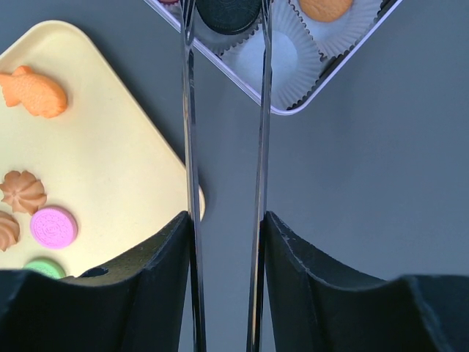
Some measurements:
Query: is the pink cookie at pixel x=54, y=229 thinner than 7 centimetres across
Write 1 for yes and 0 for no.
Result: 1
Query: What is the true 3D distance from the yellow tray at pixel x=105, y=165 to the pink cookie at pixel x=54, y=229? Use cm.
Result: approximately 8.4 centimetres
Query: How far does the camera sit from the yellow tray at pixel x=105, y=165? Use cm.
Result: approximately 27.3 centimetres
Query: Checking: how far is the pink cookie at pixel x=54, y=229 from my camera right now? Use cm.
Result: approximately 28.2 centimetres
